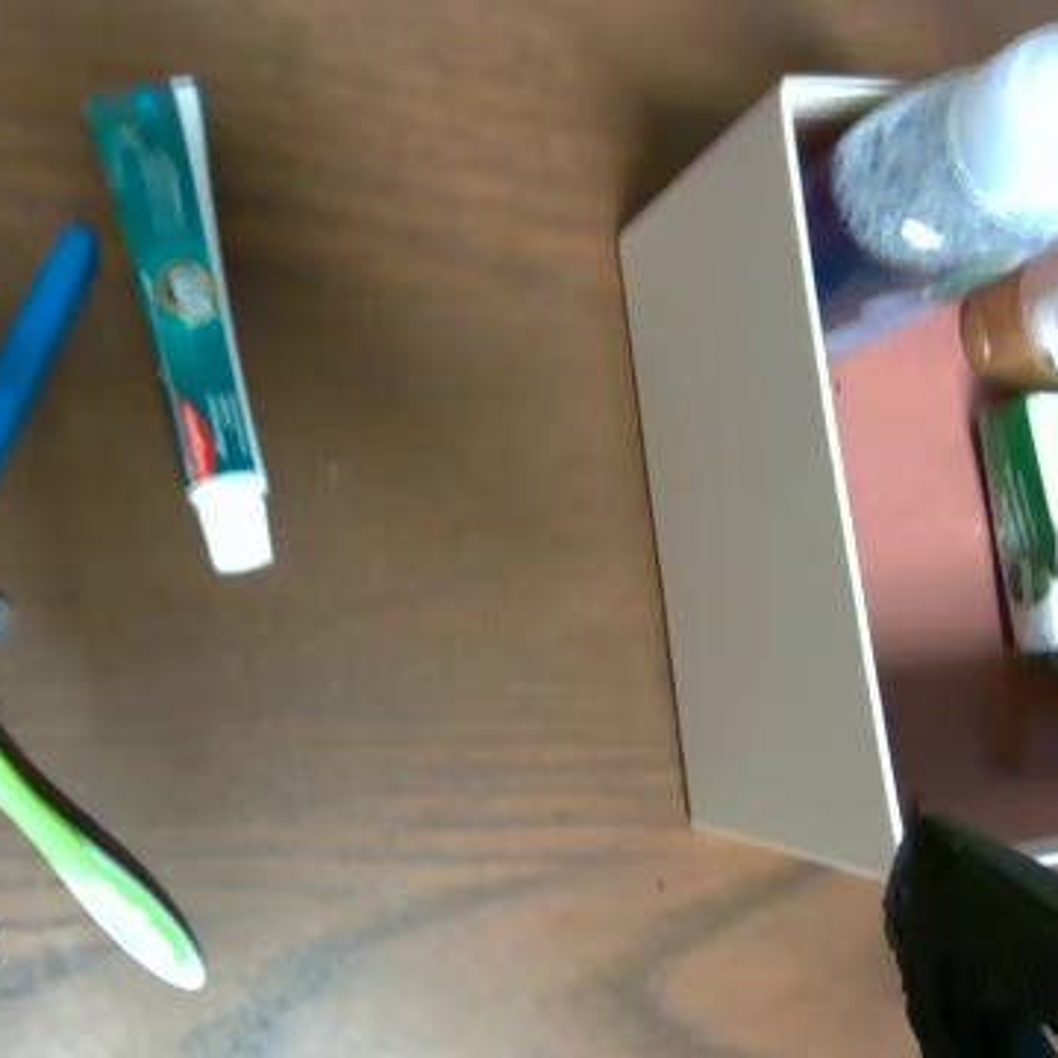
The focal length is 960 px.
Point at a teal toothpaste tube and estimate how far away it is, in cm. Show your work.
Location: (151, 121)
Edges: (138, 86), (265, 566)
Span in pixels = sqrt((265 - 138)^2 + (566 - 86)^2) = 497 px
Actual span: about 14.7 cm
Distance = focal length * actual span / span in pixels = 960 * 14.7 / 497 = 28.4 cm
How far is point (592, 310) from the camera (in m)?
0.31
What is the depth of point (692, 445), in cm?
27.6
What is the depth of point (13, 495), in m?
0.26
